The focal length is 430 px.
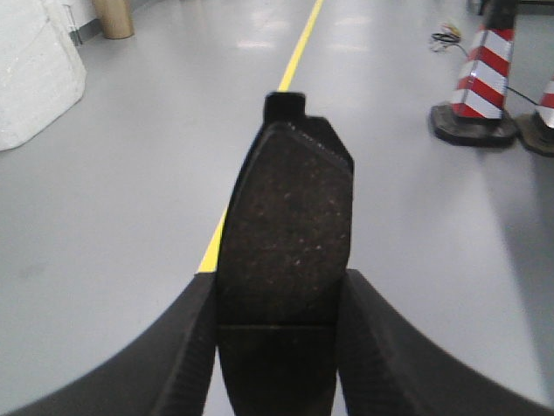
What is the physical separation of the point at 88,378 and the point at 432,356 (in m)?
0.066

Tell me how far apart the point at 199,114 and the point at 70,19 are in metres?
1.599

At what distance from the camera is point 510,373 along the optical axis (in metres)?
1.181

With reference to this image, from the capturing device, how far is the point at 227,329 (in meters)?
0.122

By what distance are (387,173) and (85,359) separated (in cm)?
135.4

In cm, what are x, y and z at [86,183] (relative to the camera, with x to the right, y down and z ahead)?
(-83.7, -10.7, 191.2)

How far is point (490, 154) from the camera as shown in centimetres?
200.0

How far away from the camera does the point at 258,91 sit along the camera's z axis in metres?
2.589

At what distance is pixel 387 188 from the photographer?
71.76 inches

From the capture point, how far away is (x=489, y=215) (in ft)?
5.498

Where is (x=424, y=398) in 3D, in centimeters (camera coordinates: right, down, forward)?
(2.5, 3.2, 7.4)

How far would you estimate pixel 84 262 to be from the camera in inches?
60.46

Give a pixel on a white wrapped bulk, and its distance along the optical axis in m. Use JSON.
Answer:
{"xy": [38, 73], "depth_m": 2.228}

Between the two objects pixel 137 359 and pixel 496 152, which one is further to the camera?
pixel 496 152

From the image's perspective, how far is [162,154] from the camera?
2.078 metres

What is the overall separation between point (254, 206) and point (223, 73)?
288.4 cm

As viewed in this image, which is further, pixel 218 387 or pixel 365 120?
pixel 365 120

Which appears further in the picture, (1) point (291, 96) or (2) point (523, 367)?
(2) point (523, 367)
